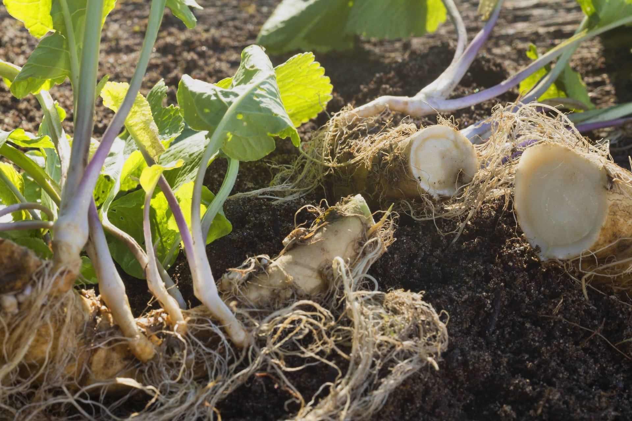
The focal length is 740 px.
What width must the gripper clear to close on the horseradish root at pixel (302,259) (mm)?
35 mm
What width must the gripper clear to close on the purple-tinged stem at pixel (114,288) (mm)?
12 mm
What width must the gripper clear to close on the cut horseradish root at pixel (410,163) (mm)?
42 mm
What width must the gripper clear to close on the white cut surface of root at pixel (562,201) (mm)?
51 mm
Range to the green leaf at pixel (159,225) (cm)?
42.3 cm
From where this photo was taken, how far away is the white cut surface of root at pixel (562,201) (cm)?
40.8 cm
